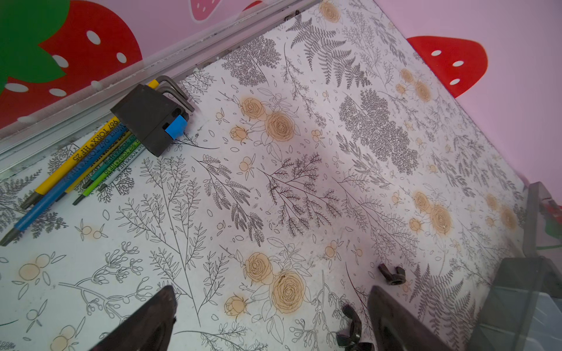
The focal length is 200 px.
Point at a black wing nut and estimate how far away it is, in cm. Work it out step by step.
Pixel: (391, 277)
Opposite edges: (381, 273), (405, 277)
Apparent size = sqrt((405 - 381)**2 + (277 - 273)**2) = 24 px
Physical size ~ 2.8 cm
Distance = focal length * physical size / apparent size = 200 * 2.8 / 24 = 23.3 cm
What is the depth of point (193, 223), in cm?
20.0
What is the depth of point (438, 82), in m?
0.388
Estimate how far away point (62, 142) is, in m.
0.201
